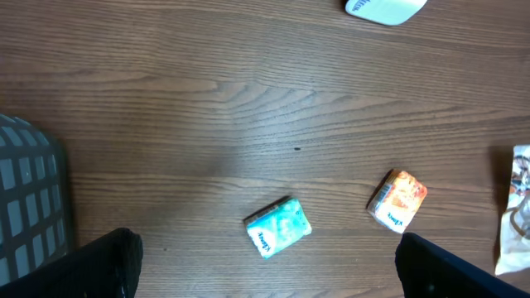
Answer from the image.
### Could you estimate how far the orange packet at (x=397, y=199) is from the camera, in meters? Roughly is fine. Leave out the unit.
0.37

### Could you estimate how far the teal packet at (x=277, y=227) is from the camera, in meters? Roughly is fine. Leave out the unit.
0.34

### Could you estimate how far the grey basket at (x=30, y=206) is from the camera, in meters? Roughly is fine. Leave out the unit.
0.23

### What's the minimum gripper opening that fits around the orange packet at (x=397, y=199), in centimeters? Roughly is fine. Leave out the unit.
6

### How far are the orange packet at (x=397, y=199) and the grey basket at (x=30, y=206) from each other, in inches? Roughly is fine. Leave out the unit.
16

